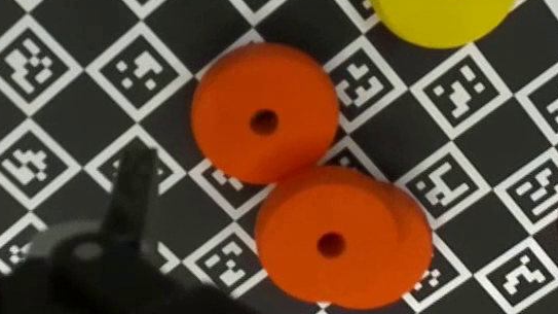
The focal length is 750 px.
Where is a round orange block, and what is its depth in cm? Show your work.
Pixel: (265, 94)
Endpoints: (197, 145), (329, 80)
Span in the image = √((329 − 197)² + (145 − 80)²) = 147 px
Physical span ≈ 3.7 cm
Depth = focal length × physical span ÷ span in the image = 750 × 3.7 ÷ 147 = 18.9 cm
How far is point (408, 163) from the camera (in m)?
0.205
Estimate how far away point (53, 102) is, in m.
0.196
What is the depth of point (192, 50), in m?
0.192
